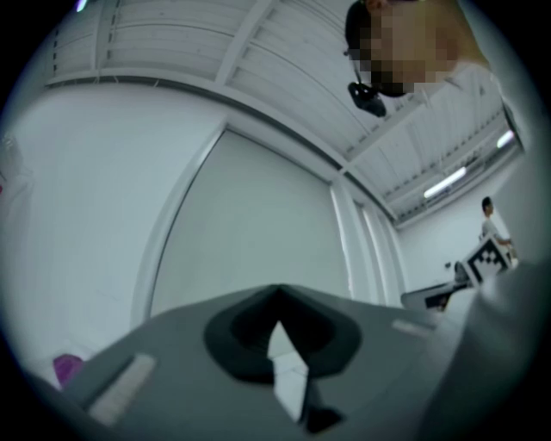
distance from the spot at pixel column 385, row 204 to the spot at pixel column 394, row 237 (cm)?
~88.2 cm
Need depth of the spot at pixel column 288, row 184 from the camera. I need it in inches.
~48.2 in
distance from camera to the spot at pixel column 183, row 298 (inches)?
~17.5 in
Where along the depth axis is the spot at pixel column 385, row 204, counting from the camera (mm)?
~2423 mm
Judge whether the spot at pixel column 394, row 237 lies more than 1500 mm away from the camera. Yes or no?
Yes
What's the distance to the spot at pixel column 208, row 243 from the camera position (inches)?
~24.3 in
